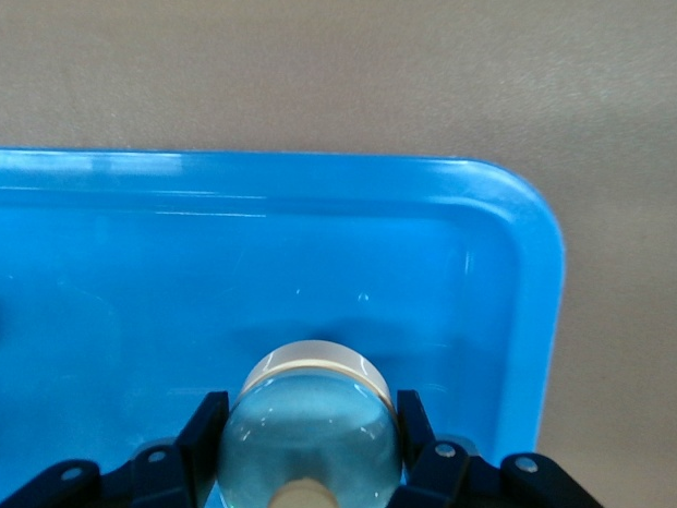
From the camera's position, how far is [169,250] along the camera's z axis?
0.170 metres

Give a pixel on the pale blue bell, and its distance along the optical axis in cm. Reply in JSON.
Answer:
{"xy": [311, 427], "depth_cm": 12.2}

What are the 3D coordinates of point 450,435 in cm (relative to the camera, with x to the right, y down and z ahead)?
(4.8, 7.8, 18.0)

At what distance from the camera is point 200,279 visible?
0.565 feet

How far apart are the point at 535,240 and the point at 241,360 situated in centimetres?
12.5

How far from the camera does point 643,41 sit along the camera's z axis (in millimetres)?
145

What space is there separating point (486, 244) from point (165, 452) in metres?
0.123

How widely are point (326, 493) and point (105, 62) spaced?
166 mm

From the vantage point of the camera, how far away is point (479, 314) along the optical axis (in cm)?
16.1

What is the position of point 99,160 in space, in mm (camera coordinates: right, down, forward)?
(-75, -29, 132)

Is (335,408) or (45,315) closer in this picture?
(335,408)

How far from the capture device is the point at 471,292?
163 millimetres

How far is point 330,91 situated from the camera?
0.506 ft

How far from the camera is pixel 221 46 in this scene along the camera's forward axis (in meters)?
0.153

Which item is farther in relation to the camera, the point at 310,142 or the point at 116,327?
the point at 116,327

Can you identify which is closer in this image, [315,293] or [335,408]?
[335,408]

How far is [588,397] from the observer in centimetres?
17.9
